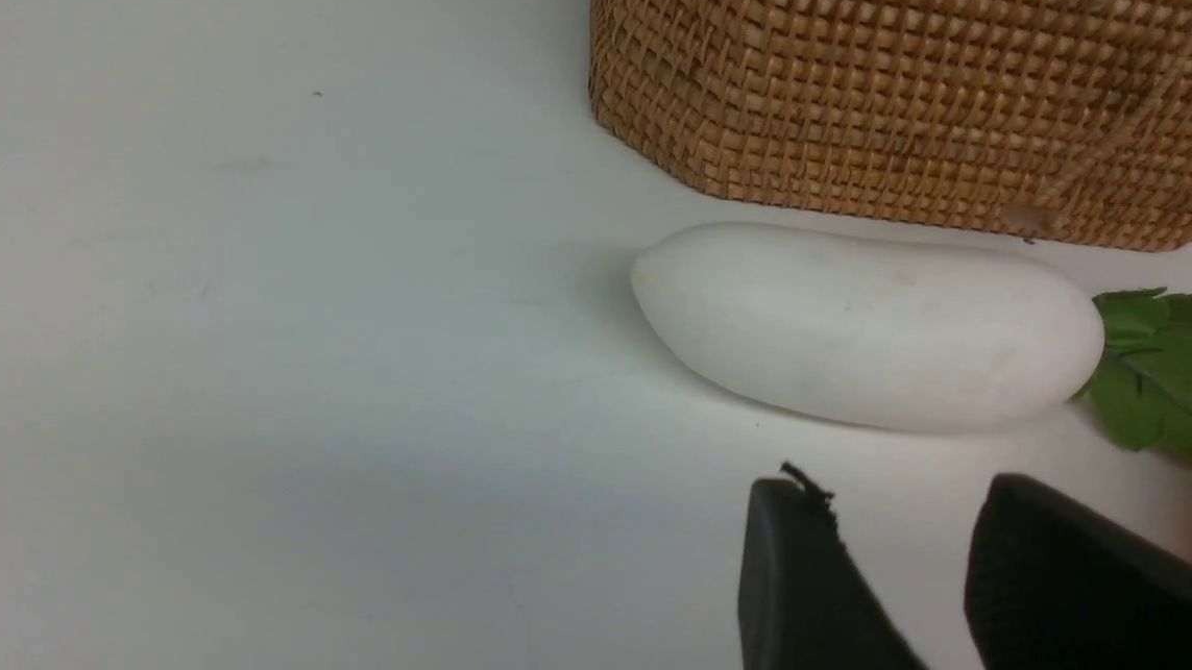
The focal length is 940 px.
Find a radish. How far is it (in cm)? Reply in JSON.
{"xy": [888, 335], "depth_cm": 24.2}
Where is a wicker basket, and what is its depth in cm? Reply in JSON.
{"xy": [916, 69], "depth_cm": 30.0}
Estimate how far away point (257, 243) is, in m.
0.29
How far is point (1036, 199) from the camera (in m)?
0.34
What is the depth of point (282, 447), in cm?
24.0
